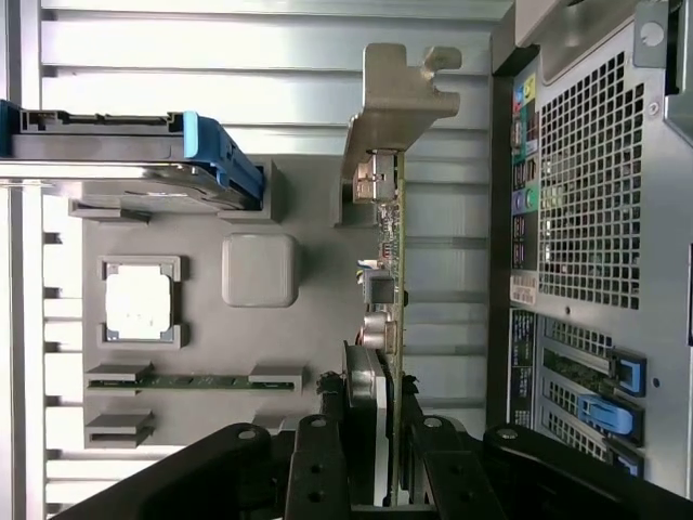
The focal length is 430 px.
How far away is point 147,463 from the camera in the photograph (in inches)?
12.34

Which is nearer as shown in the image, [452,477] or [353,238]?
[452,477]

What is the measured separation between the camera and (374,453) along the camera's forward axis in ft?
0.41

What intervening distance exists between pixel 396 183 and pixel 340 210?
0.13m

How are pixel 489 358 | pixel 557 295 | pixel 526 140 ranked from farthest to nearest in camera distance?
pixel 489 358 → pixel 526 140 → pixel 557 295

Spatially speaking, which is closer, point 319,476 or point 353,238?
point 319,476

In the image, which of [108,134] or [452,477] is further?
[108,134]

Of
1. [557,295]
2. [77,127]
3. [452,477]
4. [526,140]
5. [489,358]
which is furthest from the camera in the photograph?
[489,358]

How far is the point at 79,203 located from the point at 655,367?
30.1 centimetres

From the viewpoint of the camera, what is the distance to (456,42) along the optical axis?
0.998ft

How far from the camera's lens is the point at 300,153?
0.31m

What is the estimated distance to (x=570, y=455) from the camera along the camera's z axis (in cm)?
9.4

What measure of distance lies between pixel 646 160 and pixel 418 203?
0.16 m

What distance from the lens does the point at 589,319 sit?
0.665 feet

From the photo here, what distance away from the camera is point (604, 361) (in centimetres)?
19.8

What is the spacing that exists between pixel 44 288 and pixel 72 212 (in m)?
0.09

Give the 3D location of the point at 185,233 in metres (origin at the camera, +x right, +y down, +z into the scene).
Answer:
(-0.113, -0.023, 0.302)

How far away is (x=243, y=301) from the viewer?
165 millimetres

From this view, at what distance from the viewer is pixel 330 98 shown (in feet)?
1.00

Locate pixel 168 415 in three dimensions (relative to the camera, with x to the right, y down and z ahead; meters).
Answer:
(-0.128, 0.108, 0.306)

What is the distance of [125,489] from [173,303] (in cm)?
22.5

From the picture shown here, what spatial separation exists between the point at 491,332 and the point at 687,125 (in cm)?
17.5

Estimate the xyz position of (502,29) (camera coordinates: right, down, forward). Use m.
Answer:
(0.104, -0.155, 0.278)
